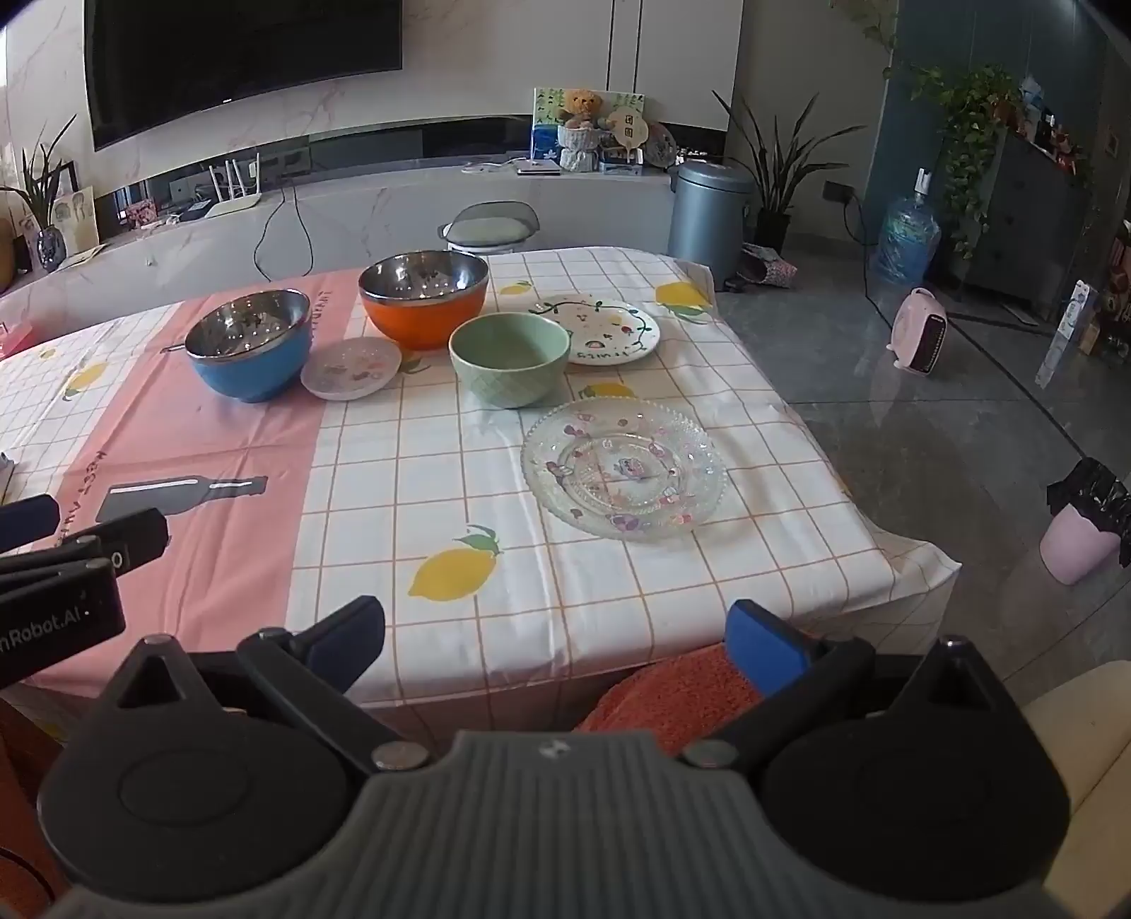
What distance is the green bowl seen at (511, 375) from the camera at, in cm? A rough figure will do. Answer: around 37 cm
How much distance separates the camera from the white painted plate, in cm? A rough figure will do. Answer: around 51 cm
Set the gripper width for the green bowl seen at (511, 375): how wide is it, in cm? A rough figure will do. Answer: around 9 cm
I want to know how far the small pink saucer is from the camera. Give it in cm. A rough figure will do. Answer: around 46 cm
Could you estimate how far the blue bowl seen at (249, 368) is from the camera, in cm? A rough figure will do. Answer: around 37 cm
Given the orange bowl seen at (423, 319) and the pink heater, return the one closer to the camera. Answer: the orange bowl
